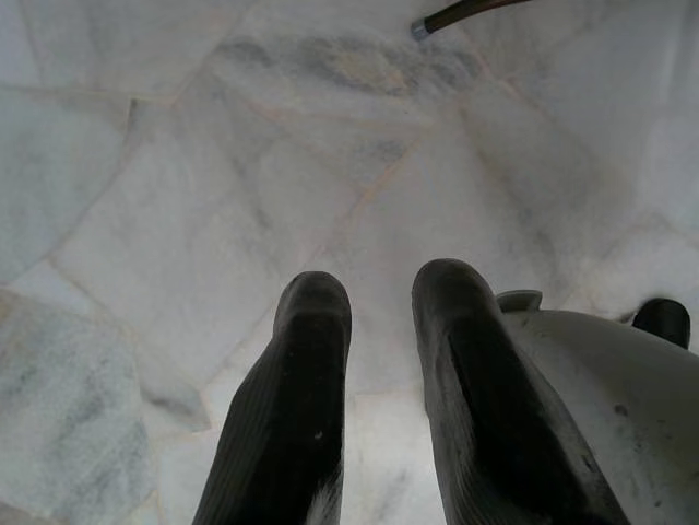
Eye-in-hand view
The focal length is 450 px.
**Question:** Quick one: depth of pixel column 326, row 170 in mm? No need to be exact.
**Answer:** 669 millimeters.

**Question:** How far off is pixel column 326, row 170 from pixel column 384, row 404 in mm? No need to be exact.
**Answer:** 356 millimeters.

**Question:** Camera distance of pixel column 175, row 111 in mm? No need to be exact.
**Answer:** 693 millimeters.

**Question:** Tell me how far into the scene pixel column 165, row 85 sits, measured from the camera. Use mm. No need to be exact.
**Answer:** 696 millimeters.

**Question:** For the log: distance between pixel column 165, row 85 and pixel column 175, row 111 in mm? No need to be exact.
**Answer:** 44 millimeters.

